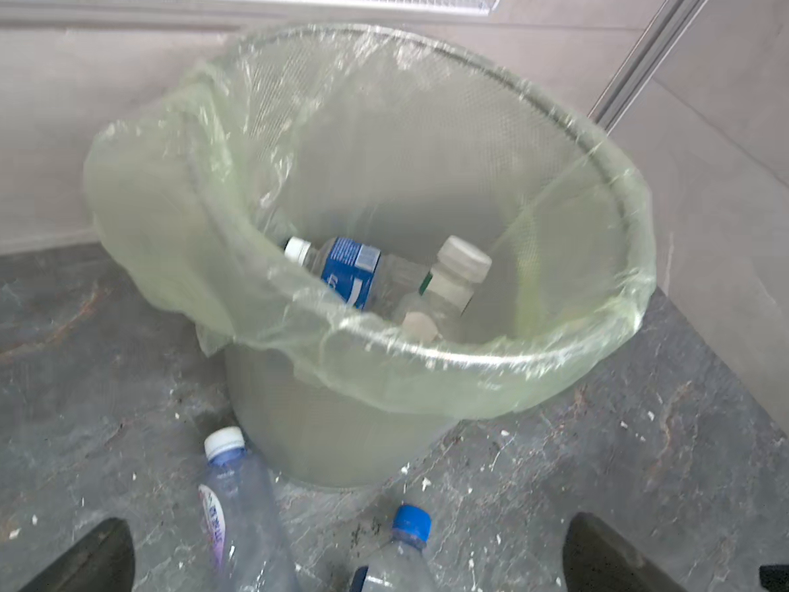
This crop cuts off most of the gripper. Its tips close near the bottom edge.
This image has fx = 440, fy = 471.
Q: Lining up with the crinkled translucent green bag at x=357, y=131 — what's the left/right and up/down move for the gripper? Reply in plain English.
A: Move 1.0 cm to the right and 3.5 cm up to align with the crinkled translucent green bag at x=357, y=131.
Q: Tell me the up/down offset of the bottle at x=252, y=557 relative to the end effector's line of sight in the wrist image. Reply in plain English.
A: About 22.9 cm down.
Q: Distance from the jaw tips to the crinkled translucent green bag at x=357, y=131 along the approach axis? Reply in plain English.
A: 32.2 cm ahead.
Q: gripper pushed 8 cm where it points... still short of the bottle at x=252, y=557? Return a boolean.
A: True
Q: In this picture, the bottle at x=252, y=557 is left of the gripper or right? Reply in plain English.
A: The bottle at x=252, y=557? left.
